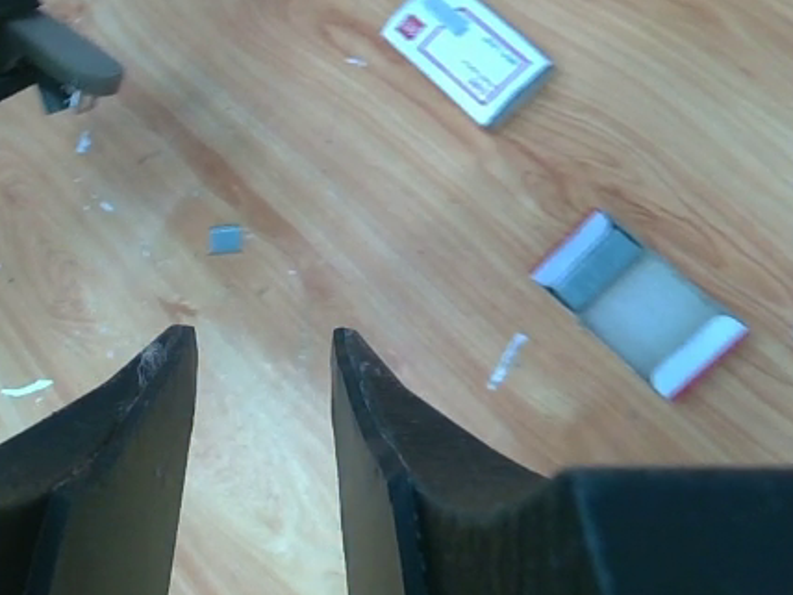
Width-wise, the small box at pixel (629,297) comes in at 3.9 centimeters.
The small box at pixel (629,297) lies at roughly 28.1 centimeters from the camera.
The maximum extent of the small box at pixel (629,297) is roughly 6.9 centimeters.
